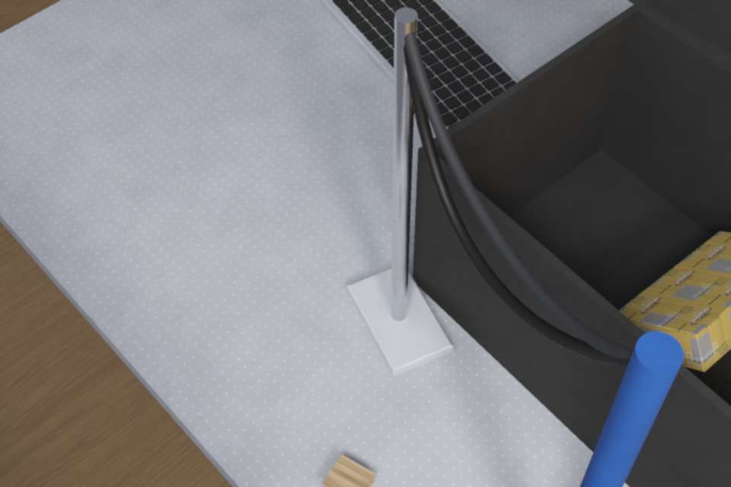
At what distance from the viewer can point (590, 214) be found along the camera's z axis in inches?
46.53

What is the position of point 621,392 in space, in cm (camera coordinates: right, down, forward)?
(15.0, 8.7, 61.2)

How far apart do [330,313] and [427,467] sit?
0.660 feet

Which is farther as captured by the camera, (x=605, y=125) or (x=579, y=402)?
(x=605, y=125)

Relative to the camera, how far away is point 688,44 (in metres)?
1.031

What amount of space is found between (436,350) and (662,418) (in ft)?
0.865

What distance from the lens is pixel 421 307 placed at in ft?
3.606

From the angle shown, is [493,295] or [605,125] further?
[605,125]

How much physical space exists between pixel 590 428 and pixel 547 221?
0.892 ft

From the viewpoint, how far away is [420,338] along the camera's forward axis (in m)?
1.077

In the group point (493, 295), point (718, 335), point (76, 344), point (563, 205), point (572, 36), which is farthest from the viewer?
point (76, 344)

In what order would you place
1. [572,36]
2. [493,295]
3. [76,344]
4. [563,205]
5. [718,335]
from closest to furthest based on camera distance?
[718,335] → [493,295] → [563,205] → [572,36] → [76,344]

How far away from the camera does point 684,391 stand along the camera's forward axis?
827 mm

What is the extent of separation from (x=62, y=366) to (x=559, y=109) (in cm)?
110.3

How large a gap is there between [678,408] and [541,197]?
0.399m

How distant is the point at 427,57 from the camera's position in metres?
1.310

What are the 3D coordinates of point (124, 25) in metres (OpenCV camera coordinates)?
(-0.318, -0.288, 1.376)

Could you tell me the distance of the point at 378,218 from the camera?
3.893 ft

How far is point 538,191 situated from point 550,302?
1.686 ft

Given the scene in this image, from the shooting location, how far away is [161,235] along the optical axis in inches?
46.31

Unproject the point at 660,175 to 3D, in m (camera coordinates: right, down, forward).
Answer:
(0.332, -0.077, 1.176)

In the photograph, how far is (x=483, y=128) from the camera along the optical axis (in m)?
1.000

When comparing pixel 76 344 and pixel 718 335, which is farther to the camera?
pixel 76 344
